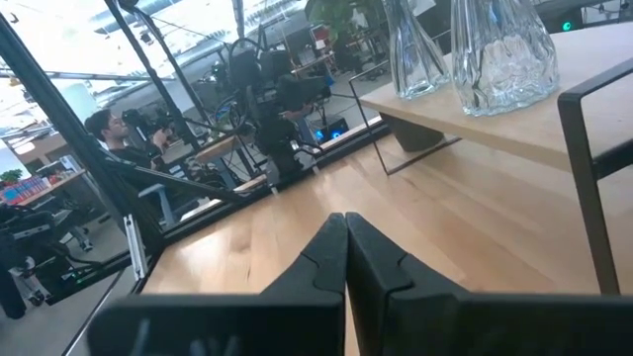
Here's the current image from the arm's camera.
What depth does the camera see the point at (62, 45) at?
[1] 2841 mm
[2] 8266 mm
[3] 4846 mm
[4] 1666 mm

[1]

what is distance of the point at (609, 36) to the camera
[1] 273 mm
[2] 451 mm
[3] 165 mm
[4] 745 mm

[1]

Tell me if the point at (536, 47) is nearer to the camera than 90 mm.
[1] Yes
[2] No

[2]

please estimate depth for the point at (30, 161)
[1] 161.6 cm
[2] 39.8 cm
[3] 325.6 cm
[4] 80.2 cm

[3]

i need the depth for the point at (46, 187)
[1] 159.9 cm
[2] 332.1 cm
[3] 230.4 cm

[2]

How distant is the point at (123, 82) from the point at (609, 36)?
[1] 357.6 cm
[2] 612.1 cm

[1]

